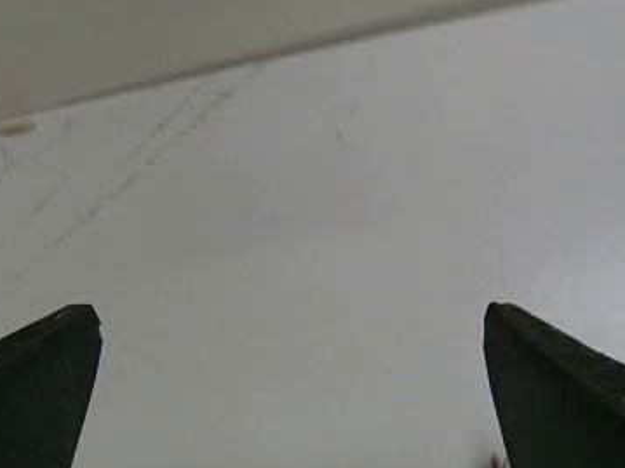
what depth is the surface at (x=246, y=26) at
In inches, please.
16.8 inches
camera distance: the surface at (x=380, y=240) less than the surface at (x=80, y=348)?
no
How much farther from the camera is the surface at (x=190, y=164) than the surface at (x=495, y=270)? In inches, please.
2.5 inches
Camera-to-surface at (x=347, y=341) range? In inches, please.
15.8 inches
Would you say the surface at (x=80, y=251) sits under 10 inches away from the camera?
no
